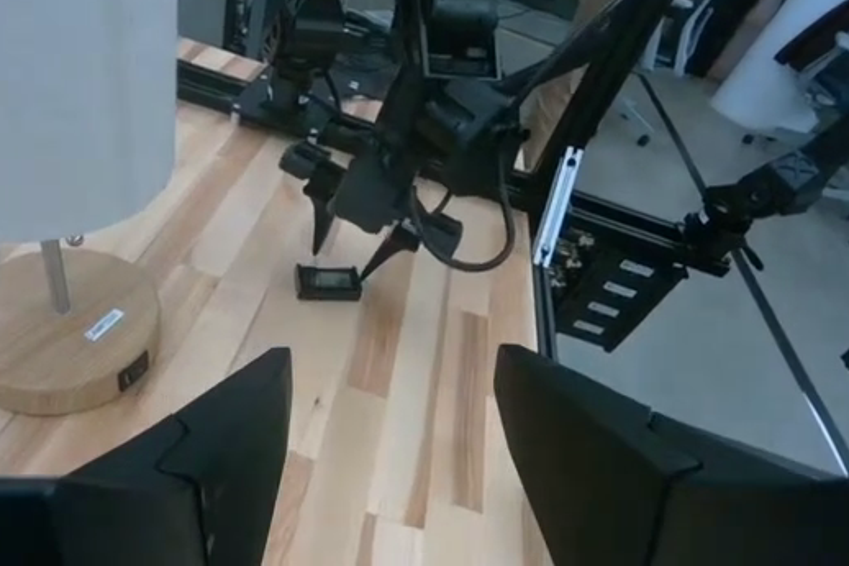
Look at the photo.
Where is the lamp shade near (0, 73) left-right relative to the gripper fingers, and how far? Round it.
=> Should be 15 cm left.
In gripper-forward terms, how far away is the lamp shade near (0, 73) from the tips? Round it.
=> Estimated 13 cm.
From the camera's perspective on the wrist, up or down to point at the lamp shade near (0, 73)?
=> Looks like up.
